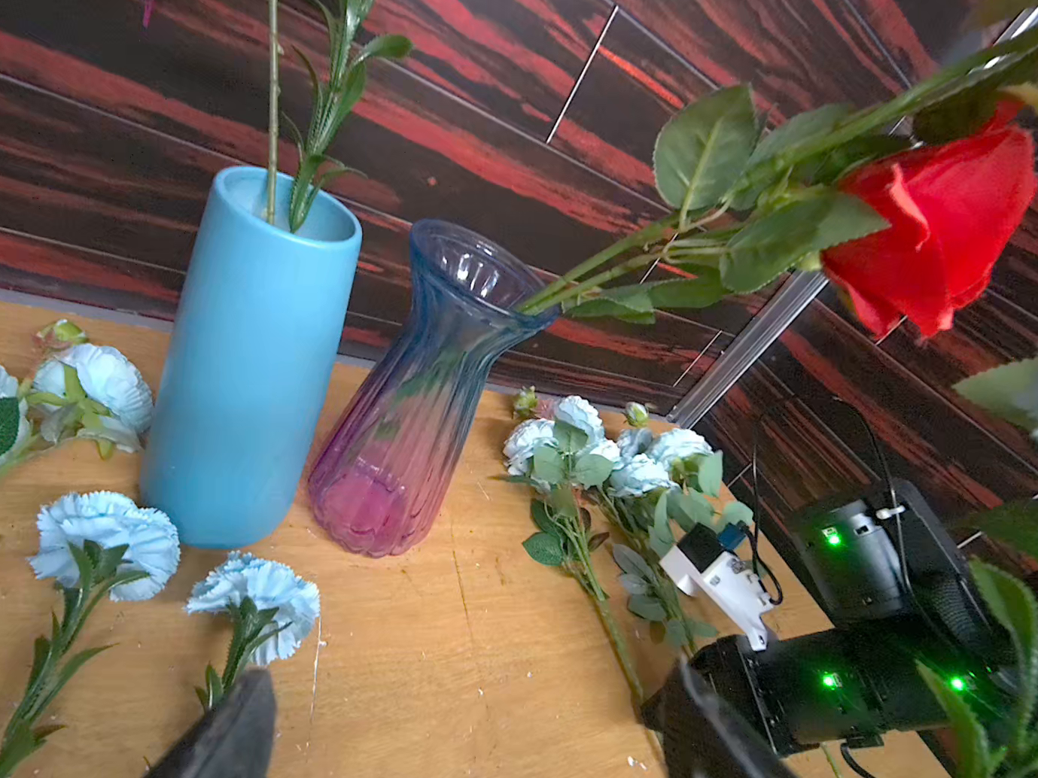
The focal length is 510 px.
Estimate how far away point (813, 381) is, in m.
0.719
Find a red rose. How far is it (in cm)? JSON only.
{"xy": [953, 193], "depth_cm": 16.1}
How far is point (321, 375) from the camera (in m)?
0.285
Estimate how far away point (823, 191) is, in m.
0.193
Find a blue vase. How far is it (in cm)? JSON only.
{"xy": [270, 281], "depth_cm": 23.5}
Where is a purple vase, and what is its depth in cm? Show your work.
Position in the image: (386, 463)
Opposite edges: (366, 555), (496, 245)
Size in pixels = √((496 - 366)² + (555 - 245)²) = 336 px
Actual size ≈ 22.6 cm
Depth = focal length · actual size / size in pixels = 510 · 22.6 / 336 = 34.3 cm
